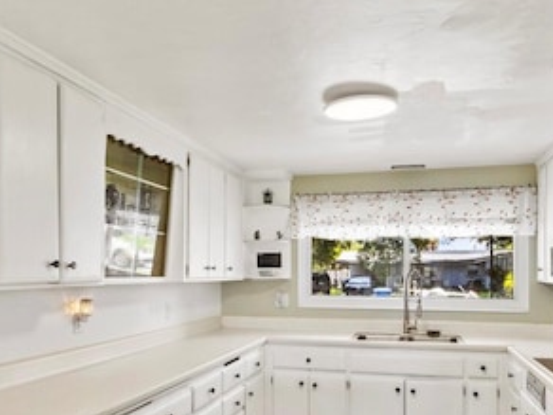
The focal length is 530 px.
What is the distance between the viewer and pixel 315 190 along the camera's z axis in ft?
15.3

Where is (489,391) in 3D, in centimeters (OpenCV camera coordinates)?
(142, 124, 351)

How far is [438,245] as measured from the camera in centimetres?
445

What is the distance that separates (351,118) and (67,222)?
1.46m

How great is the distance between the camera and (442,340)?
3920mm

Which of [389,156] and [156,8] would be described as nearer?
[156,8]

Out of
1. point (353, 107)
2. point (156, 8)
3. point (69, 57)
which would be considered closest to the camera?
point (156, 8)

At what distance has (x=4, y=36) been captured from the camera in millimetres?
1929

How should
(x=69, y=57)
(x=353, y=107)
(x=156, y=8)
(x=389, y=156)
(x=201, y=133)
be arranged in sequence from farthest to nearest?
(x=389, y=156) → (x=201, y=133) → (x=353, y=107) → (x=69, y=57) → (x=156, y=8)

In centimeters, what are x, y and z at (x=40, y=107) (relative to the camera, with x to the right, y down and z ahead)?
(-92, -38, 211)

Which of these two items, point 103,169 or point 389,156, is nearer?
point 103,169

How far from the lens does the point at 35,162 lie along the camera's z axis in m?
2.03

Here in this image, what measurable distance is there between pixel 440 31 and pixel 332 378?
256 centimetres

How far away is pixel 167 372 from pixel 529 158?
3.06 metres

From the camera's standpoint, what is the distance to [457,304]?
169 inches

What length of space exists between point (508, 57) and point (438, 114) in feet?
2.47

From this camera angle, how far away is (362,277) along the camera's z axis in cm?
456

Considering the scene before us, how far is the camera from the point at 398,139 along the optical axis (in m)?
3.51

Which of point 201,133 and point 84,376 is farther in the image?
point 201,133

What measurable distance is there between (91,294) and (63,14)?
149 centimetres

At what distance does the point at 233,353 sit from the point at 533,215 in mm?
2540

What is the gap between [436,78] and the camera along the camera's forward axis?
8.07 feet

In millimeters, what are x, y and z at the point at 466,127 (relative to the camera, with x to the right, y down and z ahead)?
(1108, -448, 3244)
